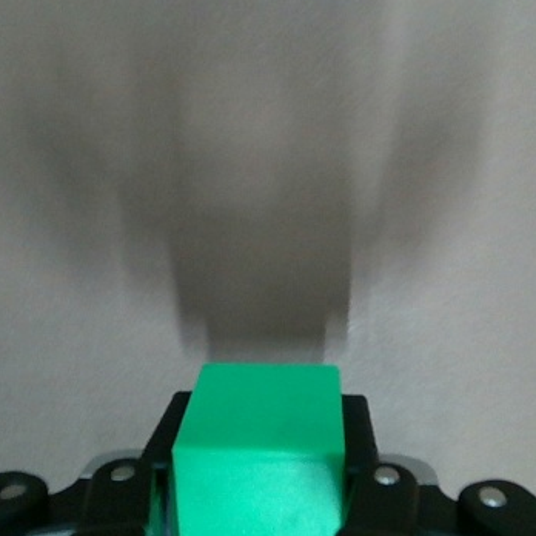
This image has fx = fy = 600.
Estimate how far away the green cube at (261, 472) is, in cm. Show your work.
Physical size: about 3.3 cm
Edge pixels: (173, 472), (342, 472)
Apparent size = 342 - 173 = 169 px
Distance = focal length * physical size / apparent size = 600 * 3.3 / 169 = 11.7 cm
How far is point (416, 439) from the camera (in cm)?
20.5
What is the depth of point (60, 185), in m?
0.178
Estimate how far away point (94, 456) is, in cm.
20.7
